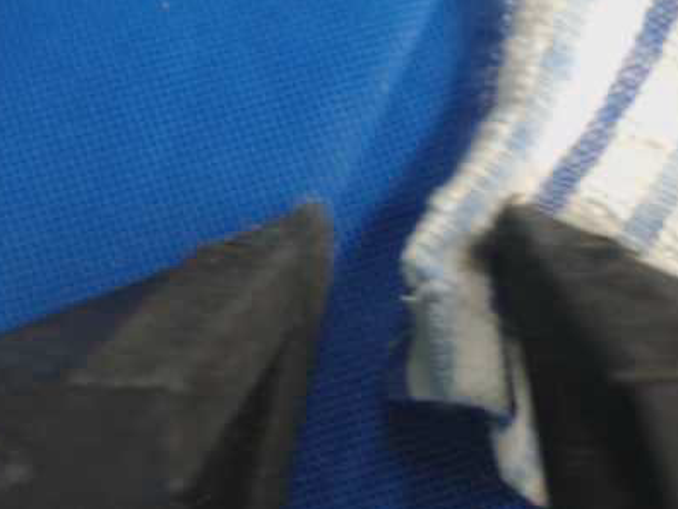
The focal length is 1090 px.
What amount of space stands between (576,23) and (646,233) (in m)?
0.027

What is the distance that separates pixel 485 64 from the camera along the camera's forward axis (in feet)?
0.445

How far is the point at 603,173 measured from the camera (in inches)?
5.14

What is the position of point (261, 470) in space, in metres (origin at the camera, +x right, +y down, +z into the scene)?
(-0.006, 0.018, 0.091)

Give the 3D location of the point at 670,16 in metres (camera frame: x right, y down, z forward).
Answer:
(0.041, -0.030, 0.133)

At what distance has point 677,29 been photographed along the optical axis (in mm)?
133

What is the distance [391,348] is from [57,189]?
46 mm

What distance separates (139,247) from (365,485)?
40 mm

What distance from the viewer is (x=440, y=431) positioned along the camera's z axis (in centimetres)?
13.2

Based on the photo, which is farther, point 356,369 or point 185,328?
point 356,369

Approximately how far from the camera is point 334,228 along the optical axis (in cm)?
13.5

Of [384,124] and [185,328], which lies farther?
[384,124]

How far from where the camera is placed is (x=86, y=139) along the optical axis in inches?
5.45

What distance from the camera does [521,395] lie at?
92 mm

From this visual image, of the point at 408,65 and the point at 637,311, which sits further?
the point at 408,65

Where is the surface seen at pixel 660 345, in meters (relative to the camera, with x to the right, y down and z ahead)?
(0.022, 0.006, 0.075)

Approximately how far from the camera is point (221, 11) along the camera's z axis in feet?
0.455

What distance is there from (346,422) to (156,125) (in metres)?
0.044

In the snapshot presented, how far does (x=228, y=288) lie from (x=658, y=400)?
4.0cm

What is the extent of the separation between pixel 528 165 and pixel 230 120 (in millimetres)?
38

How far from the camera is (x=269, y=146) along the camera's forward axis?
137 millimetres
